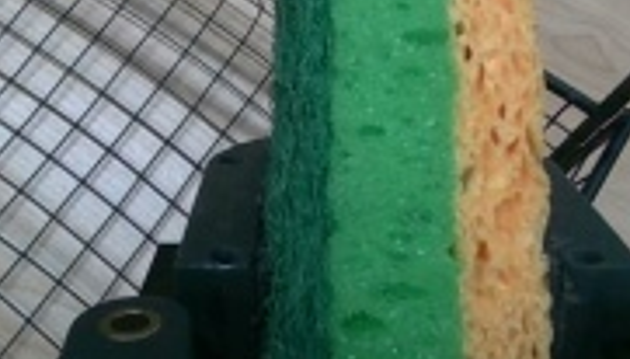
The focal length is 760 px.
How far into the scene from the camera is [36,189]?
22.1 centimetres

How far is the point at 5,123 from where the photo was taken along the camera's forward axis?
0.743ft

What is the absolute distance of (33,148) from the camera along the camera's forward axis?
225 mm

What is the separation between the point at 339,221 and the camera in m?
0.068

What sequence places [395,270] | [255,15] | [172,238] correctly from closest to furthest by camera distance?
[395,270], [172,238], [255,15]

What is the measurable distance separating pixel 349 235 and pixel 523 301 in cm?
1.7

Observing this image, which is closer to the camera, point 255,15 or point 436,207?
point 436,207

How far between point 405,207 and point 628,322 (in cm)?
2.7

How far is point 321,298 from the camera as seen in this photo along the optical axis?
2.65 inches

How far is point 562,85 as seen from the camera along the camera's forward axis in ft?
0.502

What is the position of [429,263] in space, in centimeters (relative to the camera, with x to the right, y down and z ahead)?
(1.0, 0.7, 6.8)

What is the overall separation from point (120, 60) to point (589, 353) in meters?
0.189

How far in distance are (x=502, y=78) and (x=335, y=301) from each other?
0.027 metres

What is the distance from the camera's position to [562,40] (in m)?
0.239

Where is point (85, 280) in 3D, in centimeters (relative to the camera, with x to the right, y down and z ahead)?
(-6.5, 2.8, 21.4)

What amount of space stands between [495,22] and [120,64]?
0.180m

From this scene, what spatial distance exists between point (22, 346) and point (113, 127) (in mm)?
67

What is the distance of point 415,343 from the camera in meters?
0.066

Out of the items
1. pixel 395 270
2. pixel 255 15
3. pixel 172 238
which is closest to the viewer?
pixel 395 270

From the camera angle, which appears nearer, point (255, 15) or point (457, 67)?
point (457, 67)

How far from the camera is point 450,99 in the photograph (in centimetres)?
7.1

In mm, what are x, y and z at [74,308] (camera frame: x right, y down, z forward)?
(-67, 36, 212)
